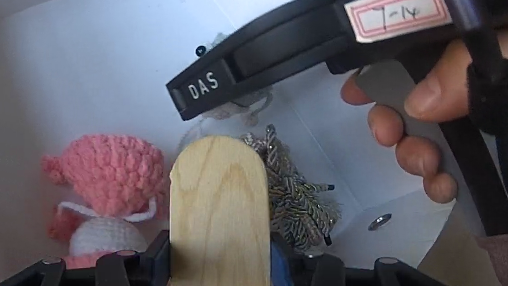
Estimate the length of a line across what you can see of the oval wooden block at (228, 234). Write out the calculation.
Real size ≈ 4.1 cm
Edges: (170, 235), (269, 234)
Size in the image = sqrt((269 - 170)^2 + (235 - 234)^2) = 99 px
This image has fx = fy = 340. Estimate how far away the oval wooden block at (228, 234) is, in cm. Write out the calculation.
Distance = focal length * real size / size in the image = 340 * 4.1 / 99 = 14.1 cm
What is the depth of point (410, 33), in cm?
7.5
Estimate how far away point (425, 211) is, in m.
0.183
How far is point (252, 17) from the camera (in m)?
0.281
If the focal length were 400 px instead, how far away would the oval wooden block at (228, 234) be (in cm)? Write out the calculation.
Distance = focal length * real size / size in the image = 400 * 4.1 / 99 = 16.6 cm
